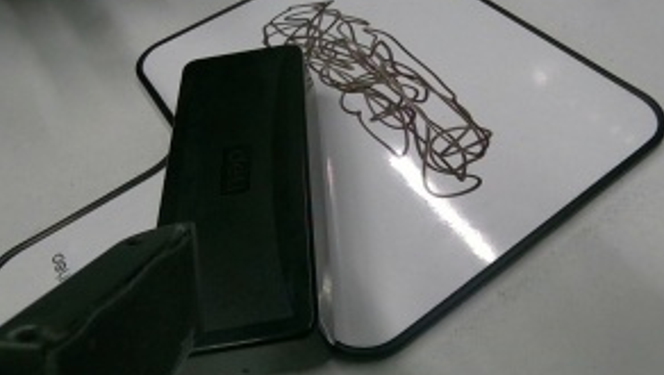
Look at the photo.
Which one is more in the foreground, point <387, 239> or point <155, 96>?
point <387, 239>
depth from camera for point <249, 289>
around 5.5 in
Distance of point <249, 289> relative to point <651, 126>?
around 6.4 in
